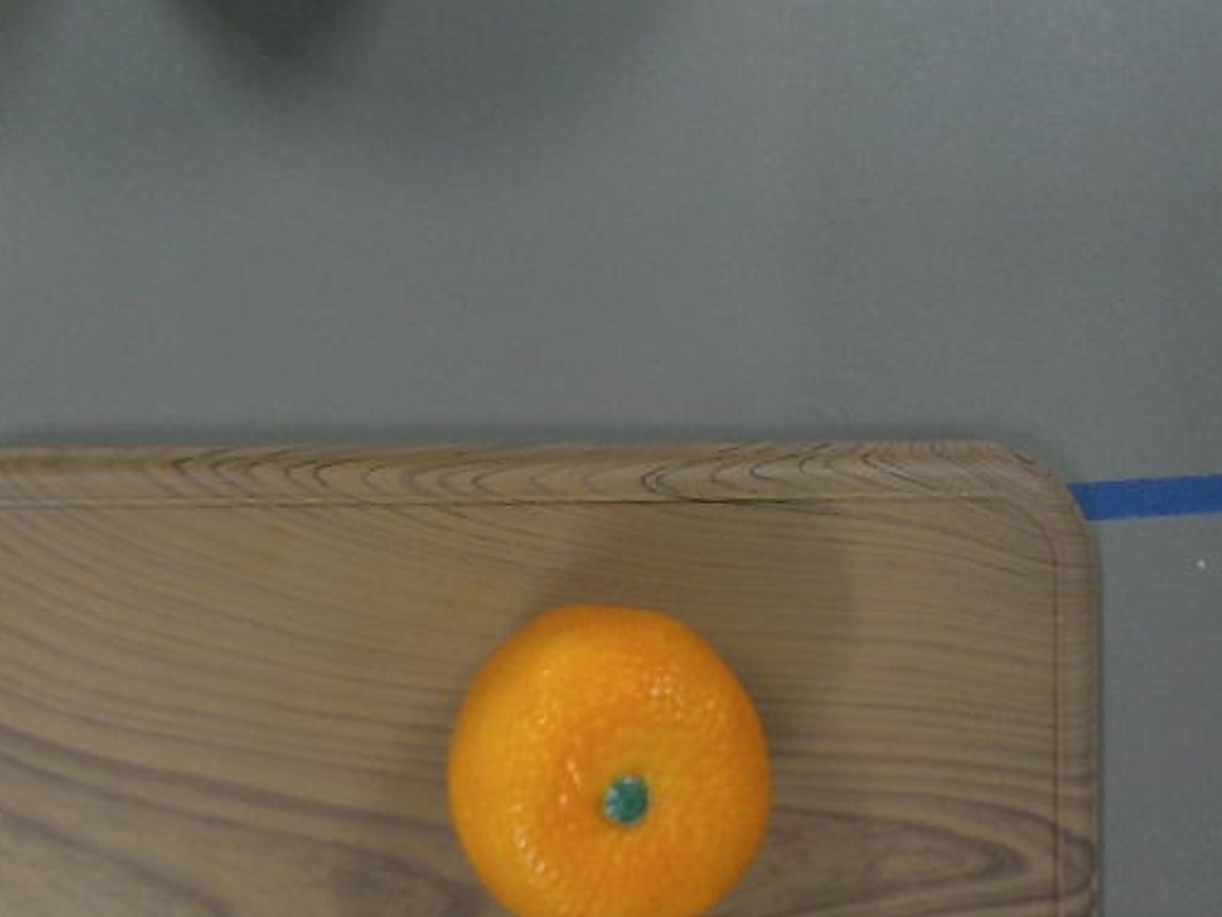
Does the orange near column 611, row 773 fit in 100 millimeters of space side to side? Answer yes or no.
Yes
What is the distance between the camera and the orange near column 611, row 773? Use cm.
22.6 centimeters
